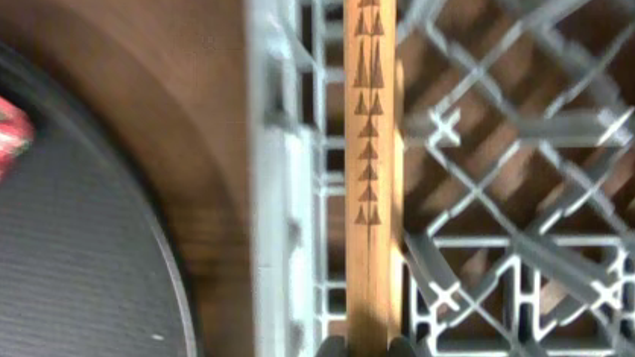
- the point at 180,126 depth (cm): 25.6
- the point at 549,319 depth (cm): 23.0
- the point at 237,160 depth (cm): 25.4
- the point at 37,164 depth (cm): 25.9
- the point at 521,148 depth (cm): 22.8
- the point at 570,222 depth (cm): 22.8
